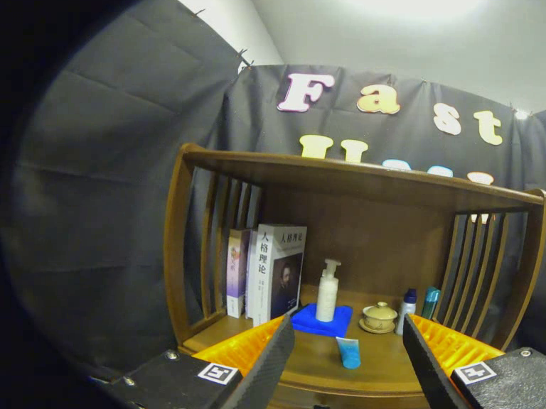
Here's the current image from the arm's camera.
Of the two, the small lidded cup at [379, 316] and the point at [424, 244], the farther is the point at [424, 244].
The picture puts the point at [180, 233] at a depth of 13.7 in.
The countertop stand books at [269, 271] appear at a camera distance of 16.6 in.
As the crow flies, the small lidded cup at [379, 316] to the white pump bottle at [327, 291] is 5.4 in.
